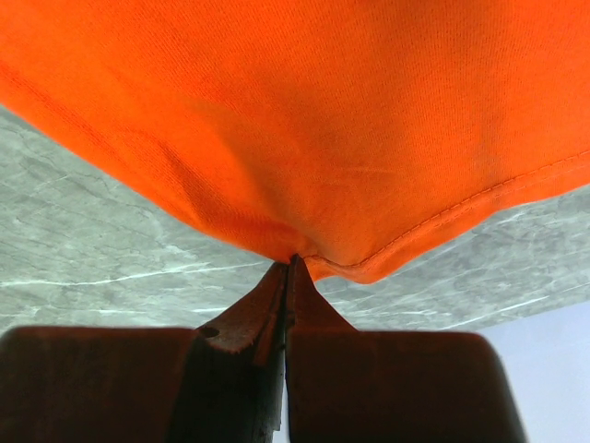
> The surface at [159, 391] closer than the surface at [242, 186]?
Yes.
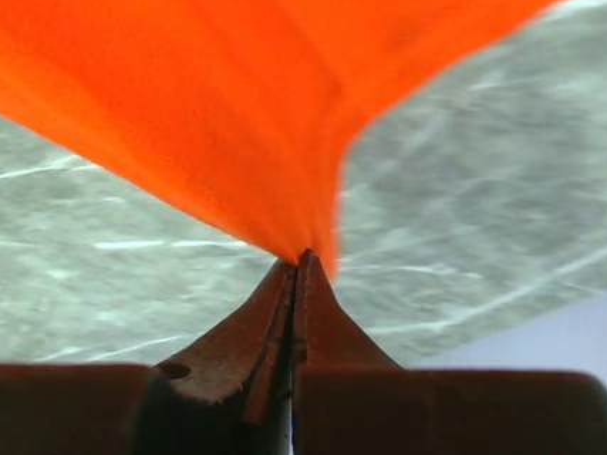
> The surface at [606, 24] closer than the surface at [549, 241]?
Yes.
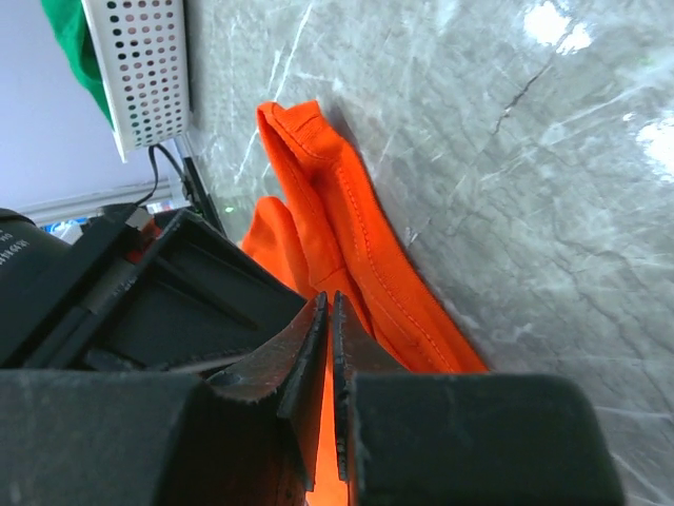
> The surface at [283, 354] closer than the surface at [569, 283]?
Yes.
